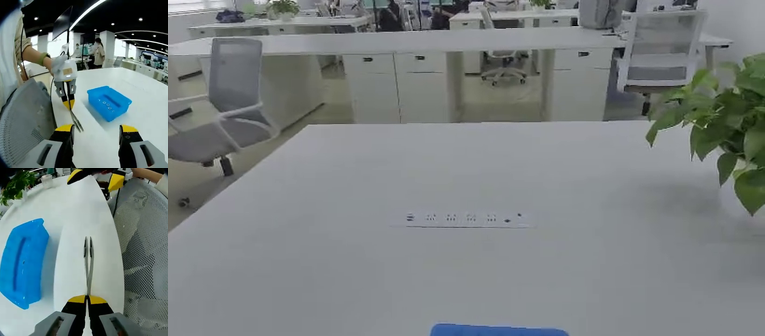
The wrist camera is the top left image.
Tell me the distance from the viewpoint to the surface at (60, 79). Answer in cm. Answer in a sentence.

The surface at (60, 79) has a depth from the camera of 19.8 centimetres.

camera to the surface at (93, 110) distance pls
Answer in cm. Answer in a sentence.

The depth of the surface at (93, 110) is 28.5 centimetres.

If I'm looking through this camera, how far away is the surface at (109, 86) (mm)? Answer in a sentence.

The estimated depth of the surface at (109, 86) from the camera is 486 millimetres.

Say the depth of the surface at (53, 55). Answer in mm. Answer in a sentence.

In camera coordinates, the surface at (53, 55) has a depth of 3765 millimetres.

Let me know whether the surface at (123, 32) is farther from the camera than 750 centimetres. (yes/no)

no

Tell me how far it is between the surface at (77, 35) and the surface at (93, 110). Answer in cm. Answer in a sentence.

From the surface at (77, 35) to the surface at (93, 110) it is 468.7 centimetres.

